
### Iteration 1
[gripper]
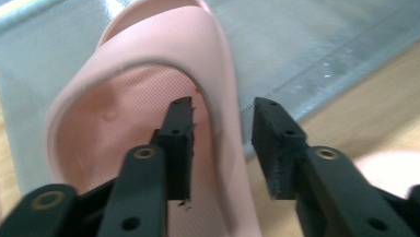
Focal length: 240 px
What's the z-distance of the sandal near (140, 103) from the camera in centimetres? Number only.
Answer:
17.4

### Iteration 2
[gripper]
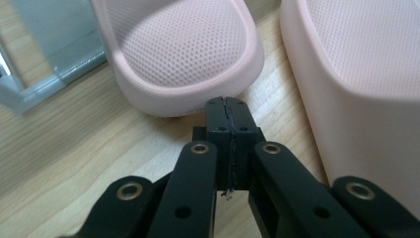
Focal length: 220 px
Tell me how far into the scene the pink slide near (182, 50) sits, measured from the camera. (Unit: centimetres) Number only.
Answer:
10.8
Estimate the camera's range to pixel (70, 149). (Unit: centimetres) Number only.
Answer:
13.5
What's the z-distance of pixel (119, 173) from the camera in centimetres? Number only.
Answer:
13.0
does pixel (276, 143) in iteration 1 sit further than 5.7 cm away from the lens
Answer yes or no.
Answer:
Yes.
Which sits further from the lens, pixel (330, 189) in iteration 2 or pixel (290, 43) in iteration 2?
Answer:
pixel (290, 43) in iteration 2

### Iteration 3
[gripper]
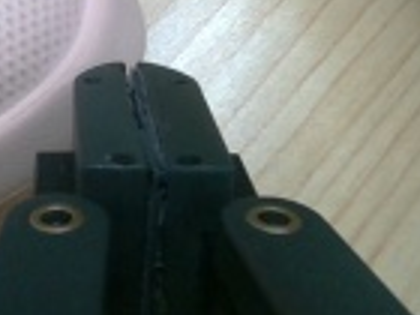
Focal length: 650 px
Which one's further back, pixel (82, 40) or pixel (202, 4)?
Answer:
pixel (202, 4)
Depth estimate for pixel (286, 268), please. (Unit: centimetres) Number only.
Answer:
7.1
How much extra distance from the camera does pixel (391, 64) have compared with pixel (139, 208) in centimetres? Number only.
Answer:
9.1
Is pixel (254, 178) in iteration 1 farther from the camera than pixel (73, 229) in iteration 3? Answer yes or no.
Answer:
Yes.
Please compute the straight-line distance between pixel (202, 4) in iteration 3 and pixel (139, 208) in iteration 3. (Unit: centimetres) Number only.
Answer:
10.0
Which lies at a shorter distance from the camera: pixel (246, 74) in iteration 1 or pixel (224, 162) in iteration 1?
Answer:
pixel (224, 162) in iteration 1
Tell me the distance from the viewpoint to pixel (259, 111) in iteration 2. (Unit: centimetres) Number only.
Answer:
14.2
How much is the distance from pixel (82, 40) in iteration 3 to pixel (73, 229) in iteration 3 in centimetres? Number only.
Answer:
3.7
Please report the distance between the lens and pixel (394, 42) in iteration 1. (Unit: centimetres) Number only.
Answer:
17.7
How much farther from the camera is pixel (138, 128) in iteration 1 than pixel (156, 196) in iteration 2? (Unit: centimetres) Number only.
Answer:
10.8
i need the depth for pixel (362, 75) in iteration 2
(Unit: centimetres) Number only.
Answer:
12.0
